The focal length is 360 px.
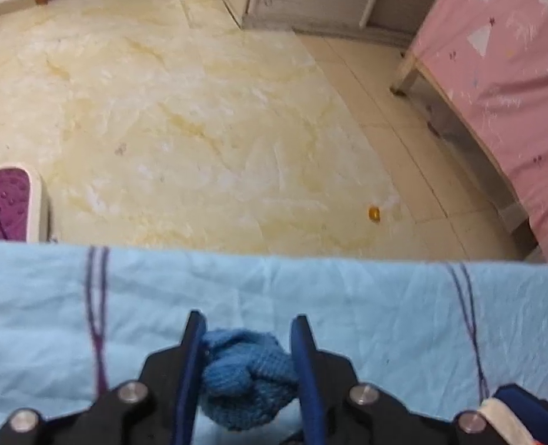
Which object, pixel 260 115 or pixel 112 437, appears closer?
pixel 112 437

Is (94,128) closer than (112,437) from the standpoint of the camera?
No

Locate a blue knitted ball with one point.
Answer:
(248,382)

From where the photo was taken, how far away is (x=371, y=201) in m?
1.287

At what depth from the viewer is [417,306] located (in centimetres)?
18.7

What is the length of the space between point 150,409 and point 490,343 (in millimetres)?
204

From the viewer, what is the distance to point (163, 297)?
155 millimetres

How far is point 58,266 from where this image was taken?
148 mm

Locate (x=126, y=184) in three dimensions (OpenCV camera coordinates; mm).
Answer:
(-461, -123, 1073)

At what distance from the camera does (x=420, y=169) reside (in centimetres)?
147.3

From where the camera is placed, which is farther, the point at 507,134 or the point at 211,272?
the point at 507,134

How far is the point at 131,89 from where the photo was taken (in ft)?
4.327

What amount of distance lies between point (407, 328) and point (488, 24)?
5.127 feet

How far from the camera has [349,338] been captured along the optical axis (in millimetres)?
167

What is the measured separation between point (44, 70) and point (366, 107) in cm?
148.8

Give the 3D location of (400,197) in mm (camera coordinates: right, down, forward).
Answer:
(487, -98, 1343)

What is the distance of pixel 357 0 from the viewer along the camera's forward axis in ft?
5.929

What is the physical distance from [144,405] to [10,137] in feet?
4.602

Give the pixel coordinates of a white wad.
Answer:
(515,432)
